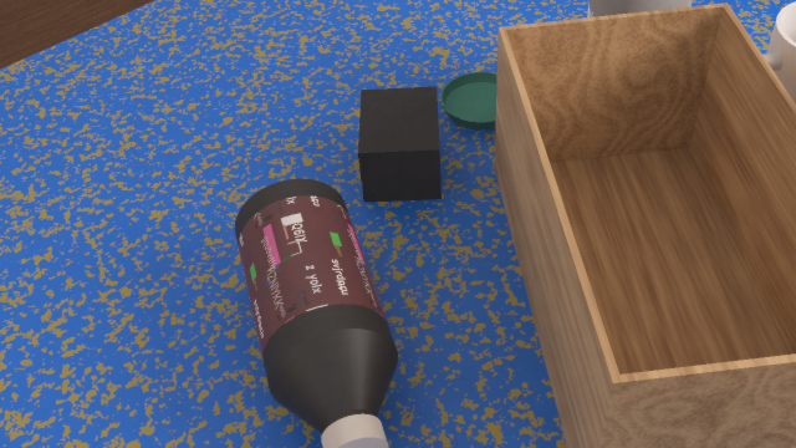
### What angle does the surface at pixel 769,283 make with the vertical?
approximately 0°

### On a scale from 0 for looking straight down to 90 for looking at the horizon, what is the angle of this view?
approximately 44°

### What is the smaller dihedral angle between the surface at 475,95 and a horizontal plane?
approximately 0°

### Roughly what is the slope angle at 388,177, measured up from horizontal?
approximately 90°

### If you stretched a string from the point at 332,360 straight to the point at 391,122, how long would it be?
approximately 200 millimeters

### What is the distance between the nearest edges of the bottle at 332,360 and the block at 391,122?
approximately 40 millimeters

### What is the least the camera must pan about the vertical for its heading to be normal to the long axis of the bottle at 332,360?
approximately 74°

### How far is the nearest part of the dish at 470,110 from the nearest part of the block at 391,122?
approximately 14 millimeters

